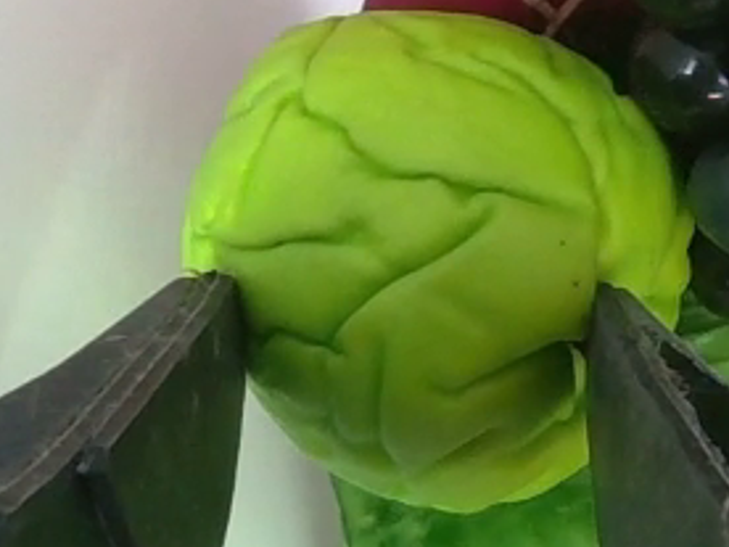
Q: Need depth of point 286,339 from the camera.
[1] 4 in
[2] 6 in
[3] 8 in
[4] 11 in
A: 2
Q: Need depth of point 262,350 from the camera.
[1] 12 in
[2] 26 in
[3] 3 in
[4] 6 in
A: 4
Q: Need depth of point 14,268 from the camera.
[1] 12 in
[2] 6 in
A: 2
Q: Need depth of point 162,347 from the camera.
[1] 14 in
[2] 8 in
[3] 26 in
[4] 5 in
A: 4
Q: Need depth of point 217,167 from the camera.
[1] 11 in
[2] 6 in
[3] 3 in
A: 2
